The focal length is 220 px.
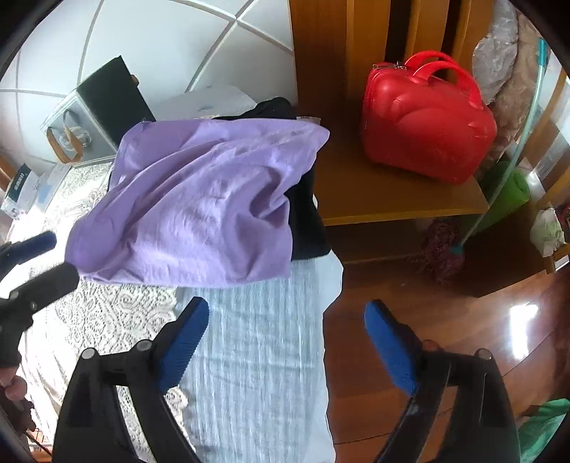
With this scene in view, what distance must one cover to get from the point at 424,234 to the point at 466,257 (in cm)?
33.0

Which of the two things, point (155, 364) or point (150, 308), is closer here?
point (155, 364)

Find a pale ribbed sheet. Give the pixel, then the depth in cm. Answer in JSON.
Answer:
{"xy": [257, 356], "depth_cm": 17.4}

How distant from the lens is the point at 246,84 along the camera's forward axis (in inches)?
20.78

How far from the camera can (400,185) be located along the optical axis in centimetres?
45.0

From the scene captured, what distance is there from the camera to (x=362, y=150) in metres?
0.498

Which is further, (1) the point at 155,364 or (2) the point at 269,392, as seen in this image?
(2) the point at 269,392

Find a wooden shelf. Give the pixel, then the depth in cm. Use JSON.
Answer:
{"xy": [392, 199], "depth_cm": 43.8}

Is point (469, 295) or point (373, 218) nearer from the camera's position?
point (373, 218)

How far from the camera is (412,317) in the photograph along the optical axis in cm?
81.3

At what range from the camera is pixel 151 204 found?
0.203 meters

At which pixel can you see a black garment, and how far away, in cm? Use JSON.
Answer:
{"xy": [306, 221], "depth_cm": 20.0}

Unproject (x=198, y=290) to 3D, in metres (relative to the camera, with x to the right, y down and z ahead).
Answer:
(-0.085, 0.047, 0.203)

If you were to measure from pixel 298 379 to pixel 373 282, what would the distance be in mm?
825

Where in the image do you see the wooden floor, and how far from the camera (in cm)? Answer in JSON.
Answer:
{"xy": [463, 321], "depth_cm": 75.5}

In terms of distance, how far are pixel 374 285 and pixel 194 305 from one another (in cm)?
91.5

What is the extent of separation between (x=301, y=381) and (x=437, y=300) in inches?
38.45

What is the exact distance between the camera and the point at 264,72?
19.24 inches

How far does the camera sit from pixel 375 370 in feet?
2.428

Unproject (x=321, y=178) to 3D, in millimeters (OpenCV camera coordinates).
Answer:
(83, -144, 475)

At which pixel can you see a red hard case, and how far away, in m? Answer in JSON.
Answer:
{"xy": [424, 121], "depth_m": 0.309}

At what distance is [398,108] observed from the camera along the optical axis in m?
0.313

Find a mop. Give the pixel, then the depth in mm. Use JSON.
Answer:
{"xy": [456, 249], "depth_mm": 801}
